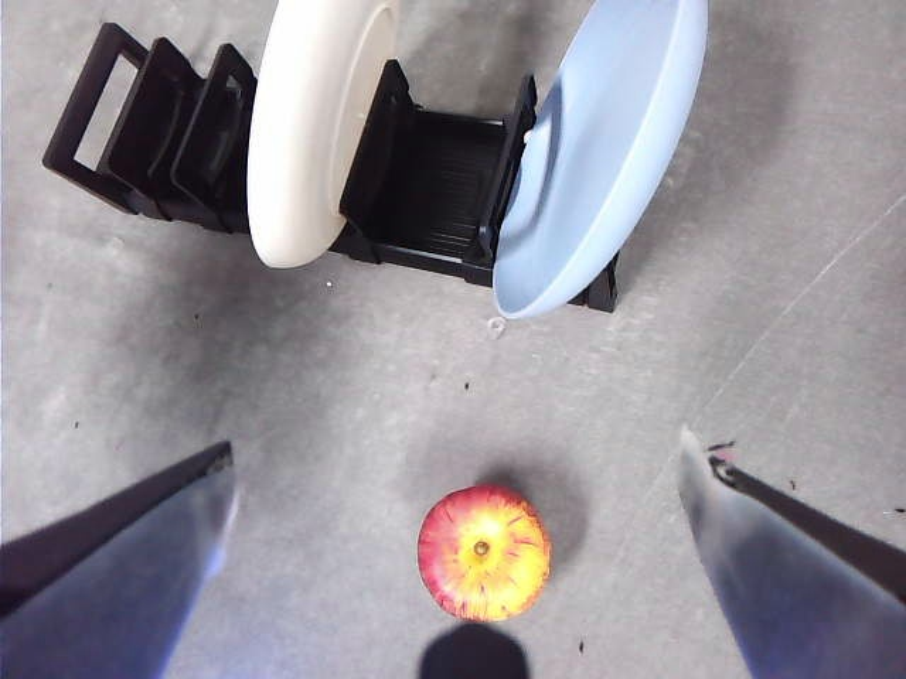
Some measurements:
What's the hand-relative offset to the apple at (483,553)? Spell it out.
=> Right: one centimetre, down: fifteen centimetres and forward: fifteen centimetres
